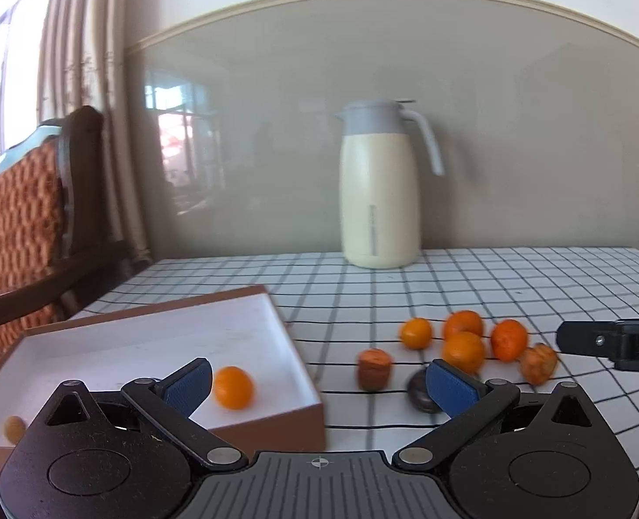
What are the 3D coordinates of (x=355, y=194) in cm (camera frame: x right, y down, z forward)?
(5.5, -10.1, 49.8)

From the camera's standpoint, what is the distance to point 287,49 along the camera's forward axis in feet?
1.843

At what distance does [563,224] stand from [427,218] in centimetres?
32.3

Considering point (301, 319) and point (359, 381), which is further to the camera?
point (301, 319)

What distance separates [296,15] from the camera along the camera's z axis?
53.6cm

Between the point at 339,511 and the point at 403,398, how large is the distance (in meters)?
0.214

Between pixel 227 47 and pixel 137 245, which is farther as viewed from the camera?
pixel 137 245

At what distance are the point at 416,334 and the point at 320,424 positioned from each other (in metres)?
0.144

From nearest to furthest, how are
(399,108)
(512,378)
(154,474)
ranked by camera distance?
(154,474)
(512,378)
(399,108)

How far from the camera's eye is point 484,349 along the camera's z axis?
24.2 cm

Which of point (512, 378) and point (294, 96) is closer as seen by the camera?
point (512, 378)

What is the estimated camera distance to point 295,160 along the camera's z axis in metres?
0.627

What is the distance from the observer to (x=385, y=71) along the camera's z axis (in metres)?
0.548

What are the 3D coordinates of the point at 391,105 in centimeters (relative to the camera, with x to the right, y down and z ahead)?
(11.0, -24.0, 45.8)

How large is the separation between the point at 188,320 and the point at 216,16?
0.653m

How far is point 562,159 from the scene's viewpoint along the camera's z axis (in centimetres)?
52.8

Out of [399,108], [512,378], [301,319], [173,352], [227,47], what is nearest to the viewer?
[512,378]

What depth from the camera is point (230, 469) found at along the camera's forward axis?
54 mm

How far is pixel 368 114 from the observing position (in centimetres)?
46.2

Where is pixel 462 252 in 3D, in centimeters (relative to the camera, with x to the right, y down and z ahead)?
(26.6, -1.7, 56.8)

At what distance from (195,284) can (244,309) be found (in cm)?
20.9

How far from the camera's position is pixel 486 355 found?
0.886ft

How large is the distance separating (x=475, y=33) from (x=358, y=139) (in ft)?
1.240
